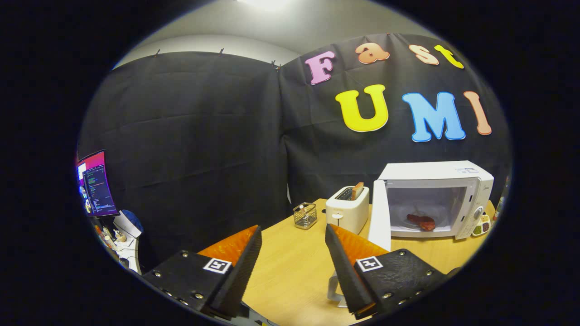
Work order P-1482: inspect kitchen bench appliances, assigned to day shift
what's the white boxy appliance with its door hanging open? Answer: a microwave
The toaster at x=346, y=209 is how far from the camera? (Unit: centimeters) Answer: 40.4 cm
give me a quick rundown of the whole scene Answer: A gripper with orange fingers reaches toward a light wooden table holding a white toaster and an open white microwave with a reddish-brown item inside. Colorful letters spelling "Fast UMI" are on the black cloth behind. A lit screen is visible off to the left.
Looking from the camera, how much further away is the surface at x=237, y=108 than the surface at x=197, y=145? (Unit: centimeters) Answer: 14.6 cm
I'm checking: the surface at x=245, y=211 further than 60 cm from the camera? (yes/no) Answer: yes
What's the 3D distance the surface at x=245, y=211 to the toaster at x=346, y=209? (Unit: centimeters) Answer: 63.8 cm
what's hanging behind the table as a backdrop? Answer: Black cloth is hung up behind the table.
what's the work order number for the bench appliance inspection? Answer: The work order number is P-1482.
